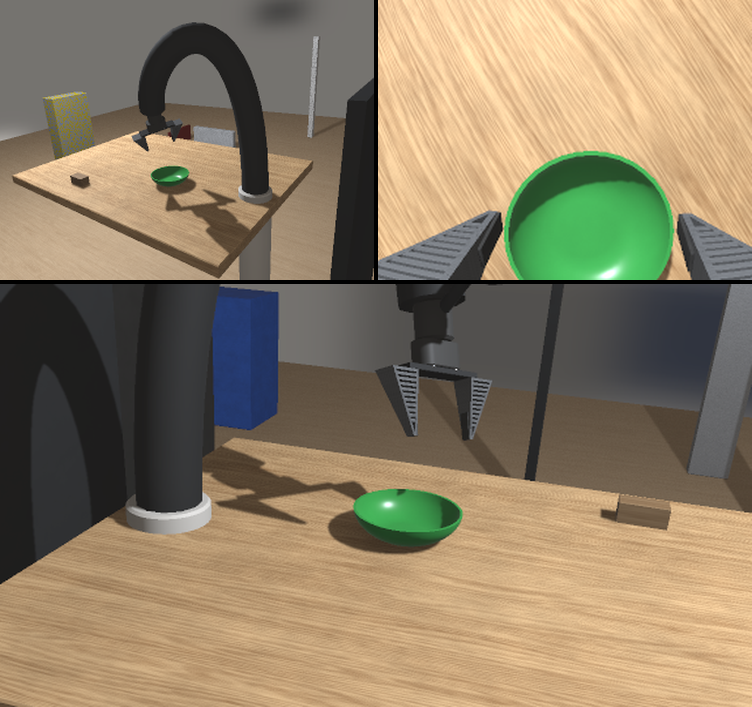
Depth reading at point column 510, row 245?
[A] 348 millimeters [B] 236 millimeters [C] 514 millimeters
Answer:
[B] 236 millimeters
Quick one: depth of the bowl located at column 588, row 232?
[A] 265 millimeters [B] 425 millimeters [C] 103 millimeters [D] 165 millimeters
Answer:
[A] 265 millimeters
What depth would a depth sensor at the camera report for point column 521, row 125?
[A] 136 millimeters [B] 531 millimeters [C] 69 millimeters [D] 269 millimeters
Answer:
[D] 269 millimeters
What's the range from the camera to point column 399, row 27?
[A] 584 millimeters [B] 265 millimeters [C] 393 millimeters
Answer:
[B] 265 millimeters
Point column 594, row 10: less than 100 millimeters from camera?
[A] No [B] Yes
Answer:
[A] No
what is distance of point column 694, row 162 to the camera
[A] 496 millimeters [B] 884 millimeters [C] 156 millimeters [D] 278 millimeters
Answer:
[D] 278 millimeters
Checking: how far is point column 408, row 14 from my camera right now?
[A] 2084 millimeters [B] 1049 millimeters [C] 528 millimeters [D] 266 millimeters
Answer:
[D] 266 millimeters
